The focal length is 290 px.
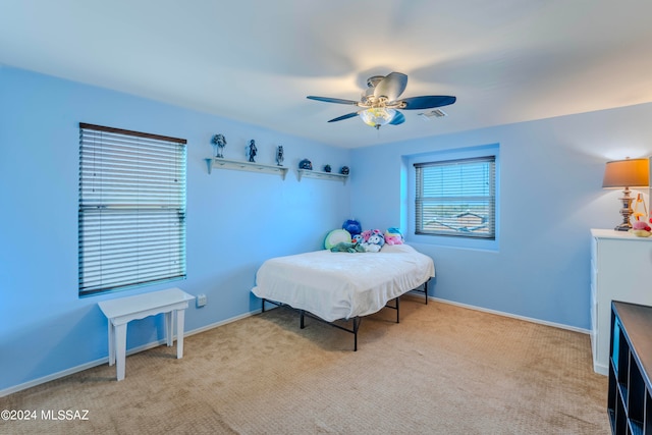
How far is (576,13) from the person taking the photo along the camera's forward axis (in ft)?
5.02

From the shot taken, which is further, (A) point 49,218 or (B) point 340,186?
(B) point 340,186

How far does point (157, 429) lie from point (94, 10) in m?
2.40

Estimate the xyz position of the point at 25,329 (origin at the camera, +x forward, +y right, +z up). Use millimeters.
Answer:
(2229, -2270, -848)

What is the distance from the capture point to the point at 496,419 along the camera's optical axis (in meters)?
1.88

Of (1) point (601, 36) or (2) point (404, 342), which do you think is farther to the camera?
(2) point (404, 342)

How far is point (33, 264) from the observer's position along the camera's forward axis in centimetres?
225

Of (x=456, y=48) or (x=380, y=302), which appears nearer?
(x=456, y=48)

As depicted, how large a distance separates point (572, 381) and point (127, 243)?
12.8ft

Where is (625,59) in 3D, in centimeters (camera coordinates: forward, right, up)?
(198, 201, 106)

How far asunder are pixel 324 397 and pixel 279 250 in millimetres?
2190

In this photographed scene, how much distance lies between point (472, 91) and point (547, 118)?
140 centimetres

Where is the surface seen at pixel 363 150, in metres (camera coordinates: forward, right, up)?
(4.96, 0.63, 1.13)

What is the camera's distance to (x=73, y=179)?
2422 millimetres

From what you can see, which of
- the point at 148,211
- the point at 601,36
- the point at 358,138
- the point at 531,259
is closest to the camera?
the point at 601,36

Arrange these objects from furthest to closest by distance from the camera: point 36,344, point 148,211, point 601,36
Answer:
point 148,211
point 36,344
point 601,36

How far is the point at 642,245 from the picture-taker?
2209 millimetres

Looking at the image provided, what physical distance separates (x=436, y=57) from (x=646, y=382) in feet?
6.38

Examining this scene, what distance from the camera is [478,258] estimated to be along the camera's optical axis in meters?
3.85

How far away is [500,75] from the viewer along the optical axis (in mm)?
2254

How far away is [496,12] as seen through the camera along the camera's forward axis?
1.53 metres

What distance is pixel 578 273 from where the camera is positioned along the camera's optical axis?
125 inches

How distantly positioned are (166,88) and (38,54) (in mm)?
794
